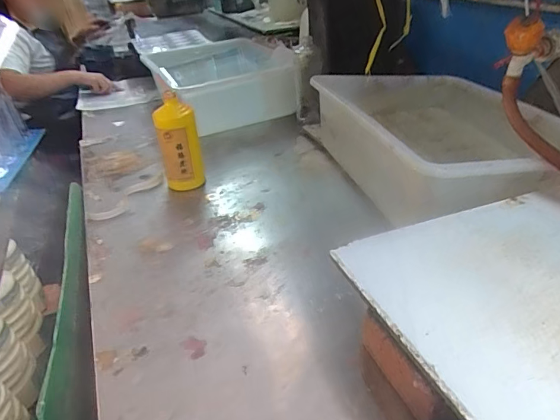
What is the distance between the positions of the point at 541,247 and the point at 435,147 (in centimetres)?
37.4

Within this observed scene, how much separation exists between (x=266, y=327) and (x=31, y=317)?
1.798ft

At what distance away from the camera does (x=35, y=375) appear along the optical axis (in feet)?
2.55

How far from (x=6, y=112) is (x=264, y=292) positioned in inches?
37.36

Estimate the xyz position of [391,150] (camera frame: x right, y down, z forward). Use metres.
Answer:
(0.160, -0.085, 0.613)

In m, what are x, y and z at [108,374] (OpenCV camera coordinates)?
(-0.210, 0.202, 0.521)

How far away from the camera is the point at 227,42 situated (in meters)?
1.32

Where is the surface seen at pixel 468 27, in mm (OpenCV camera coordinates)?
(460, -444, 1035)

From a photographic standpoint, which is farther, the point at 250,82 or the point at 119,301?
the point at 250,82

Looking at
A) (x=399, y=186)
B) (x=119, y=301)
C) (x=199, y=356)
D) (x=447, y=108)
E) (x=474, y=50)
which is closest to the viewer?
(x=199, y=356)

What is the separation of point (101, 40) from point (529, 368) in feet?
4.81

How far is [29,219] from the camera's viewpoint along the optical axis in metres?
1.25

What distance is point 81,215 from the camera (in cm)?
78.4

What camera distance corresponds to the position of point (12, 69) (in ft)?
4.04

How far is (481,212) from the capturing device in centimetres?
58.4

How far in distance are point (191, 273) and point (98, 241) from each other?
20.2 centimetres

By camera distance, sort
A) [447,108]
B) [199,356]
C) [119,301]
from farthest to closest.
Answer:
[447,108]
[119,301]
[199,356]

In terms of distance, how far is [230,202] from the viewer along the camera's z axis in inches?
33.82

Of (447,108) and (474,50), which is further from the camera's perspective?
(474,50)

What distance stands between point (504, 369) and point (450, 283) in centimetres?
10.7

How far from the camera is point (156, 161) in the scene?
987mm

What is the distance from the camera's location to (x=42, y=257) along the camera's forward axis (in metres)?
1.25

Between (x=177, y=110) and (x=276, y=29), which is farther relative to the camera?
(x=276, y=29)
